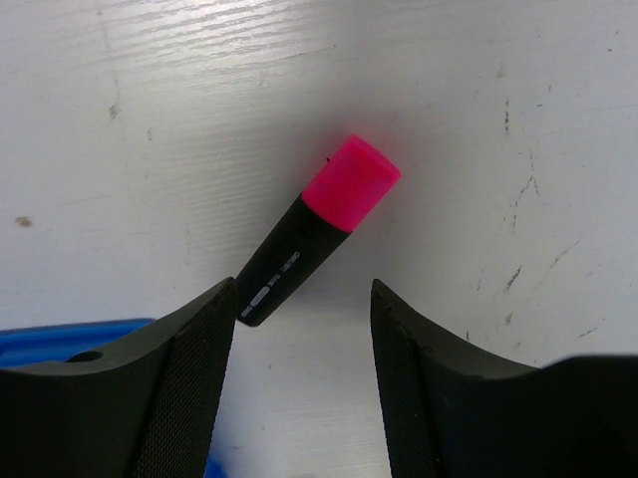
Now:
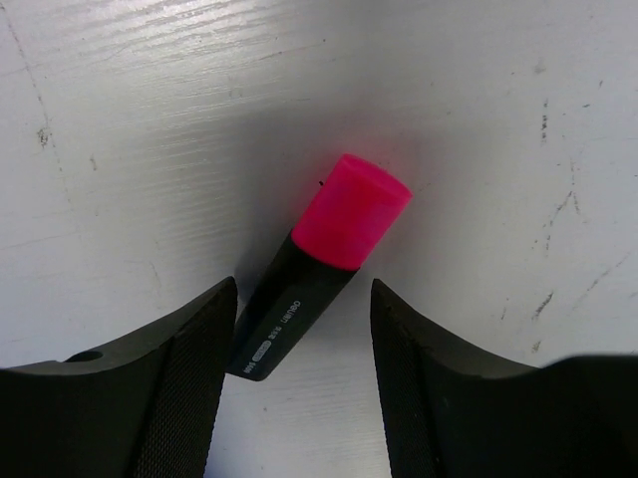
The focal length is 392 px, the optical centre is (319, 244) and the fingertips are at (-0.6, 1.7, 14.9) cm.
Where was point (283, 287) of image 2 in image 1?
[288, 238]
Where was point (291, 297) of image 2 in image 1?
[293, 247]
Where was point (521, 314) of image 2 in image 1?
[494, 286]
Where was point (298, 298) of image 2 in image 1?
[298, 250]
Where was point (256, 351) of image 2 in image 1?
[255, 295]
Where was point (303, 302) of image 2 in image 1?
[302, 254]
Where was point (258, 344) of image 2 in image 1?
[258, 289]
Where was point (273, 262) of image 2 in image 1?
[283, 217]
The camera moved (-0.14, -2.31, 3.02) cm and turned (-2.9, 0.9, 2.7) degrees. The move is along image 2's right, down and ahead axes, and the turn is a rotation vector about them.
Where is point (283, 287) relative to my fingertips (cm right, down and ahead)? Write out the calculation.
In image 1: (288, 238)
Lens distortion: small
Without the rotation = (288, 238) rotated by (2.9, -0.9, -2.7) degrees = (281, 220)
Parallax in y = 220 - 287 = -67 px
Pixels from centre = 220 - 244 = -24 px
Depth = (focal length * move down - pixels from centre * move ahead) / parallax = (392 * (-2.31) - (-24) * 3.02) / (-67) = (-905.52 - (-72.48)) / (-67) = -833.04 / (-67) = 12.4 cm
Right of the camera = (x - centre x) * depth / focal length = (283 - 319) * 12.4 / 392 = -1.1 cm
Down from the camera = (y - centre y) * depth / focal length = (287 - 244) * 12.4 / 392 = 1.4 cm
From the fingertips = (right, down, depth) - fingertips = (-1.1, 1.4, 12.4) - (-0.6, 1.7, 14.9) = (-0.5, -0.3, -2.5) cm
Would closing now pinch that exact spot? no
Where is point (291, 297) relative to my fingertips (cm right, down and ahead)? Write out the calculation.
In image 1: (293, 247)
Lens distortion: small
Without the rotation = (293, 247) rotated by (2.9, -0.9, -2.7) degrees = (286, 229)
Parallax in y = 229 - 297 = -68 px
Pixels from centre = 229 - 244 = -15 px
Depth = (focal length * move down - pixels from centre * move ahead) / parallax = (392 * (-2.31) - (-15) * 3.02) / (-68) = (-905.52 - (-45.3)) / (-68) = -860.22 / (-68) = 12.7 cm
Right of the camera = (x - centre x) * depth / focal length = (291 - 319) * 12.7 / 392 = -0.9 cm
Down from the camera = (y - centre y) * depth / focal length = (297 - 244) * 12.7 / 392 = 1.7 cm
From the fingertips = (right, down, depth) - fingertips = (-0.9, 1.7, 12.7) - (-0.6, 1.7, 14.9) = (-0.3, 0.0, -2.2) cm
Would closing now pinch that exact spot? maybe
